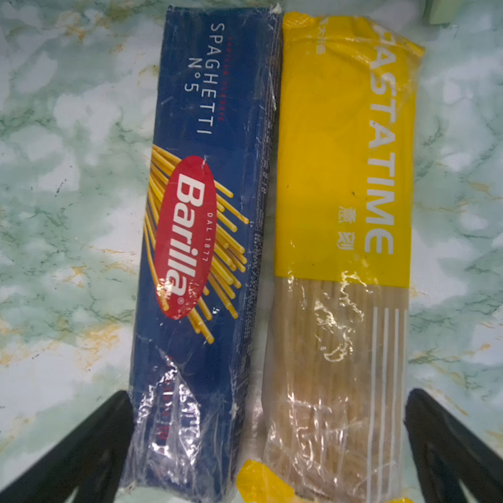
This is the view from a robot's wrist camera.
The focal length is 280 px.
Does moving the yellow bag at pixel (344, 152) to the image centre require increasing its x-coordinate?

No.

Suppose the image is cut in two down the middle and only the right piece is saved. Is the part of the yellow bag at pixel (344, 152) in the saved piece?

Yes.

